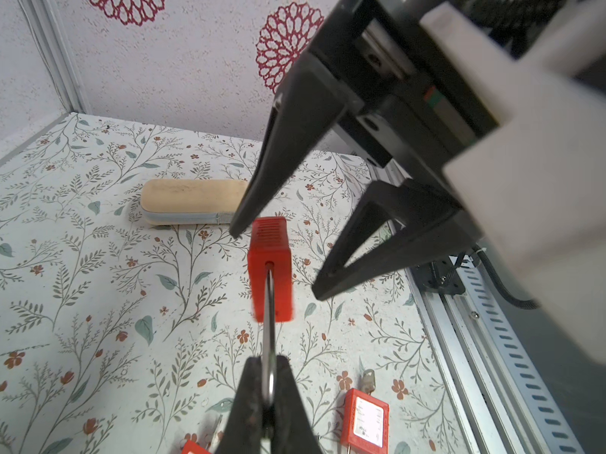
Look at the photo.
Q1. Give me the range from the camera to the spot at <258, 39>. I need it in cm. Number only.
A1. 52.7

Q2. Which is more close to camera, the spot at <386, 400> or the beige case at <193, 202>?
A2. spot at <386, 400>

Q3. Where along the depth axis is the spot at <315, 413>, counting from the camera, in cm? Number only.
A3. 26.8

